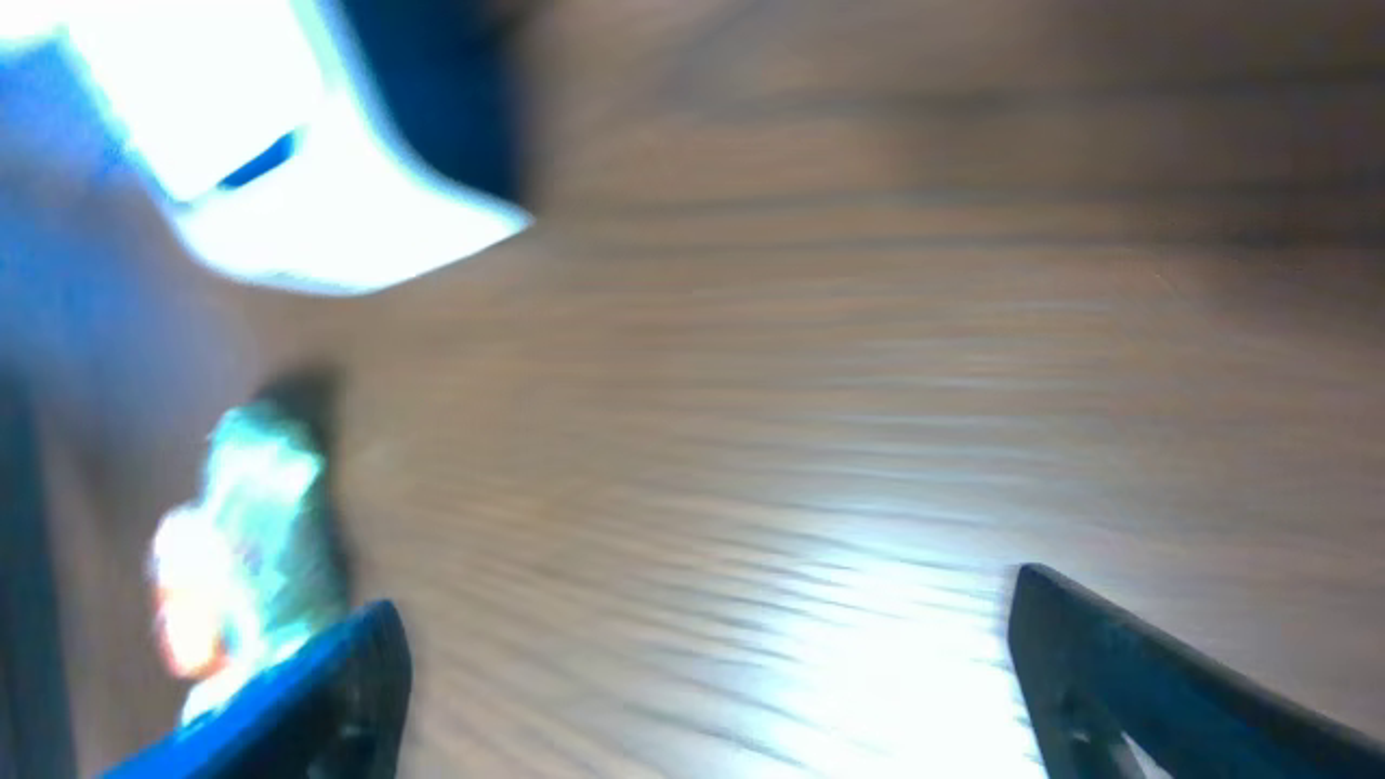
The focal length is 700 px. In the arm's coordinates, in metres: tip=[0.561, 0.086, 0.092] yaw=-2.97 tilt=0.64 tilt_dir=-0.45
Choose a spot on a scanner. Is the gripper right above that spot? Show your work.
Scanner: pixel (284, 150)
Spot straight below the gripper: (889, 501)
Error right in the image ~ -0.138 m
Error up in the image ~ 0.090 m
Image right, in the arm's axes = (cos(yaw), sin(yaw)) = (cos(-2.97), sin(-2.97)) = (-0.985, -0.171)
Image up, in the arm's axes = (-sin(yaw), cos(yaw)) = (0.171, -0.985)
Move = error right * image right + error up * image up = -0.138 * (-0.985, -0.171) + 0.090 * (0.171, -0.985) = (0.151, -0.065) m
New position = tip + move = (0.561, 0.086) + (0.151, -0.065) = (0.712, 0.021) m
Distance to move = sqrt(0.151**2 + (-0.065)**2) = 0.164 m
Lined up (within 0.02 m)? 0.164 >= 0.02, so no
